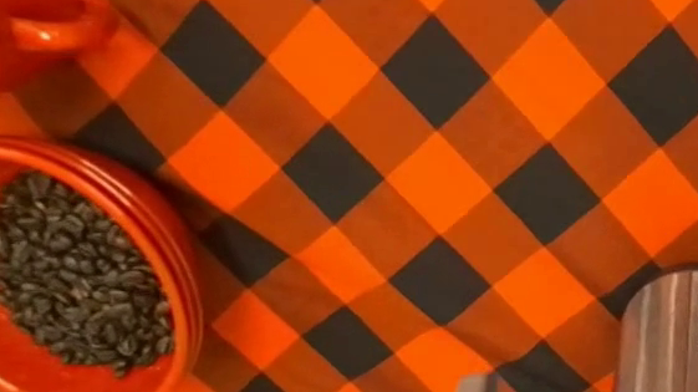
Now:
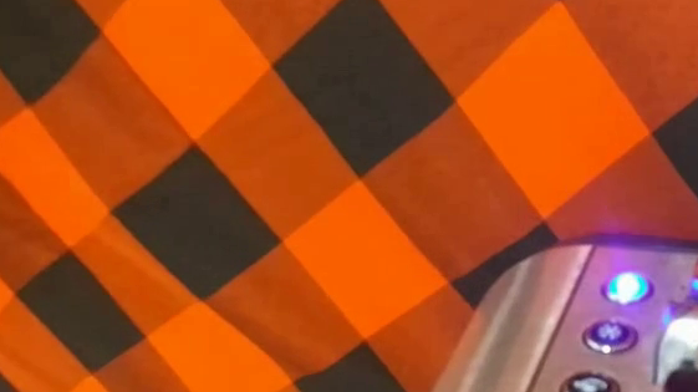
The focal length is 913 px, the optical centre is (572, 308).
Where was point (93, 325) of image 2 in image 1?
[356, 350]
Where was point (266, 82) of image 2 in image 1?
[489, 200]
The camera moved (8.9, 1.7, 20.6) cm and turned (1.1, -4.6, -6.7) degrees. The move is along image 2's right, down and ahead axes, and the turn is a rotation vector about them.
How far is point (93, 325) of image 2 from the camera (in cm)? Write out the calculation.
Same point in image 1: (356, 350)
Lens distortion: small
With the camera's turn undone = (356, 350) rotated by (-1.1, 4.6, 6.7) degrees = (427, 346)
Disparity in x = 427 - 93 = 334 px
Pixels from centre = 427 - 572 = -145 px
Depth = (focal length * move right - pixels from centre * move ahead) / disparity = (913 * 8.9 - (-145) * 20.6) / 334 = (8125.7 - (-2987)) / 334 = 11112.7 / 334 = 33.3 cm
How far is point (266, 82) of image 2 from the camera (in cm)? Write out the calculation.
Same point in image 1: (489, 200)
Lens distortion: small
With the camera's turn undone = (489, 200) rotated by (-1.1, 4.6, 6.7) degrees = (575, 213)
Disparity in x = 575 - 266 = 309 px
Pixels from centre = 575 - 572 = 3 px
Depth = (focal length * move right - pixels from centre * move ahead) / disparity = (913 * 8.9 - 3 * 20.6) / 309 = (8125.7 - 61.8) / 309 = 8063.9 / 309 = 26.1 cm
